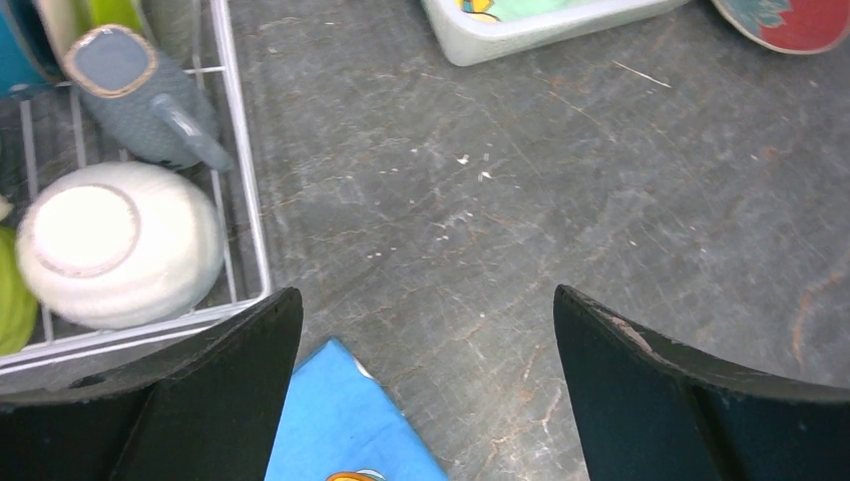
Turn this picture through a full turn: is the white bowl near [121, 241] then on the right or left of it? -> left
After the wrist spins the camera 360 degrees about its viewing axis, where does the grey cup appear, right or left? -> left
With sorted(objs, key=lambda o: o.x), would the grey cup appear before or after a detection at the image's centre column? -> before
